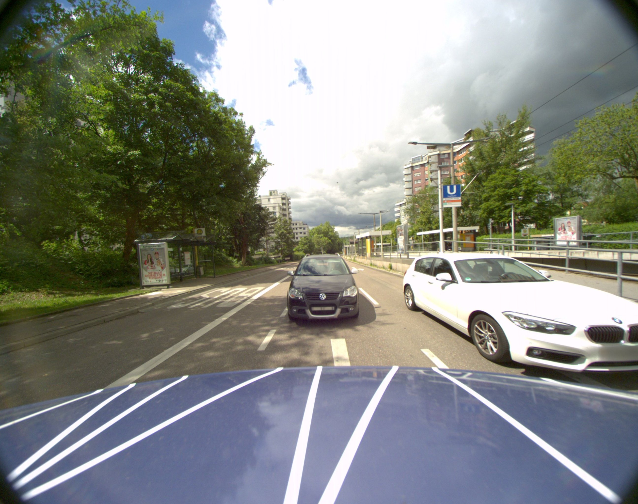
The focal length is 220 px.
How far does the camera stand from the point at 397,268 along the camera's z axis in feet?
49.0

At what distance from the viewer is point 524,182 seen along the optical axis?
121 feet

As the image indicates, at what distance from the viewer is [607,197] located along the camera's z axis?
2870cm

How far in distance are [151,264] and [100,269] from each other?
474 cm

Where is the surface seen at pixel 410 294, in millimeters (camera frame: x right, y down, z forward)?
(2186, 960, 5414)

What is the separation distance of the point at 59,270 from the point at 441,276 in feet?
59.4

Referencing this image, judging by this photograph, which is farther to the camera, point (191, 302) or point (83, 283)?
point (83, 283)

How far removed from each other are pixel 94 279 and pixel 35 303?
3160 millimetres

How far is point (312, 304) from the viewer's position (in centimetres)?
461

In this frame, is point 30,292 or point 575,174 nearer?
point 30,292

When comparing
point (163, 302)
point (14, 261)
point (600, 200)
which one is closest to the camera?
point (163, 302)

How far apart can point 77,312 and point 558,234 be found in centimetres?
2507

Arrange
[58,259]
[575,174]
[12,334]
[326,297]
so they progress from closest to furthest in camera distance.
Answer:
[326,297] < [12,334] < [58,259] < [575,174]

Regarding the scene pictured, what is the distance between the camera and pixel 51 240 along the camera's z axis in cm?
1797

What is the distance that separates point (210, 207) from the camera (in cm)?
1394

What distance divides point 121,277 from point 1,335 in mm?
9531

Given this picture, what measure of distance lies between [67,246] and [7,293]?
5.41 metres

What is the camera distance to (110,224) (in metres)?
15.1

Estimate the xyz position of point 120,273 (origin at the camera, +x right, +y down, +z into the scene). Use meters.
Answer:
(-12.29, 1.14, 13.76)

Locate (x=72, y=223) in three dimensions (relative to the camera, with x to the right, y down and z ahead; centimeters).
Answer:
(-760, -95, 687)

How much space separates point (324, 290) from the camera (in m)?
4.85

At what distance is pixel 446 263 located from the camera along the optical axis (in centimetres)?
452
